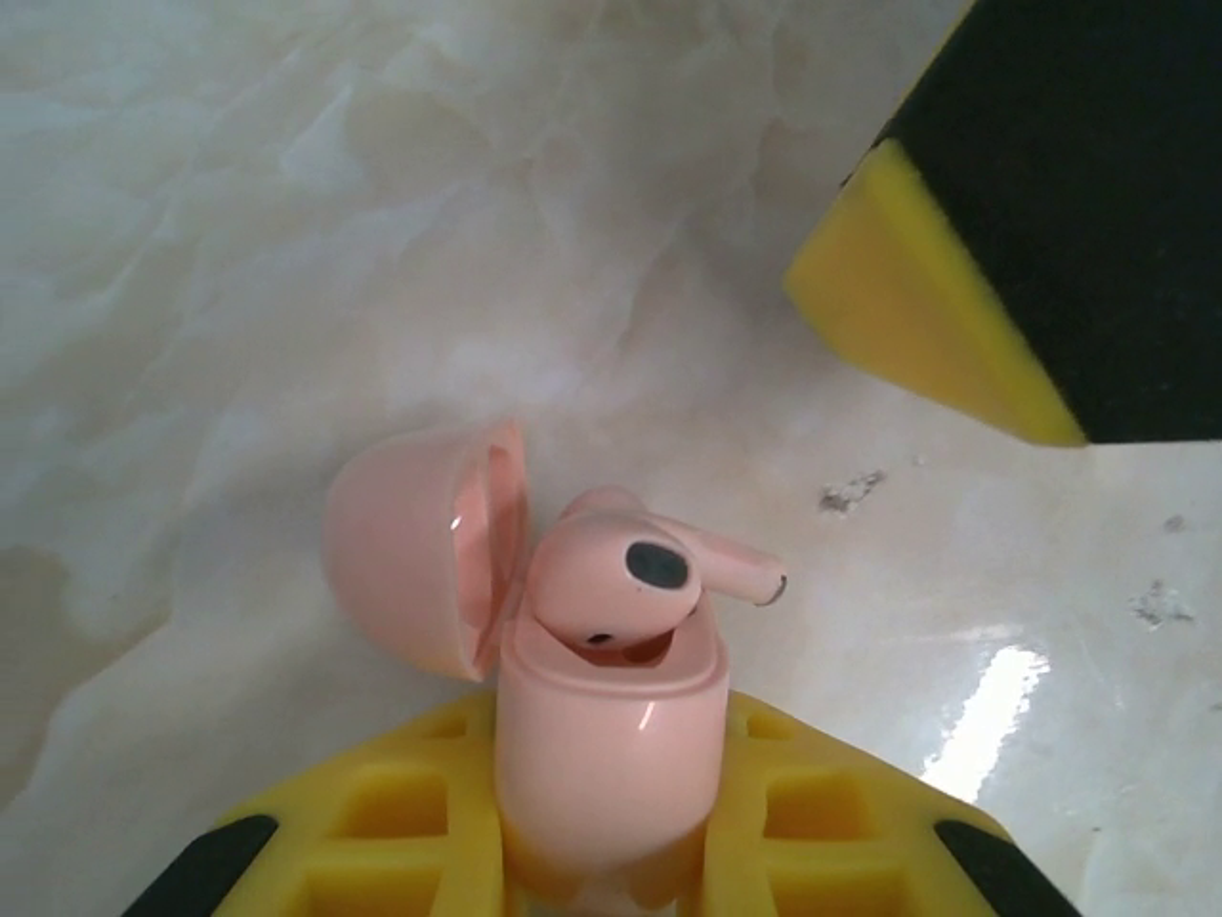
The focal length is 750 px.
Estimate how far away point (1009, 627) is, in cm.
11.9
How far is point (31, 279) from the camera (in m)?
0.117
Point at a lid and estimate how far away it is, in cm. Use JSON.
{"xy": [426, 553], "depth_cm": 6.2}
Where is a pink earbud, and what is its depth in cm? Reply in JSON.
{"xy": [617, 574], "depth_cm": 6.9}
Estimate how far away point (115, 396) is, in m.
0.114
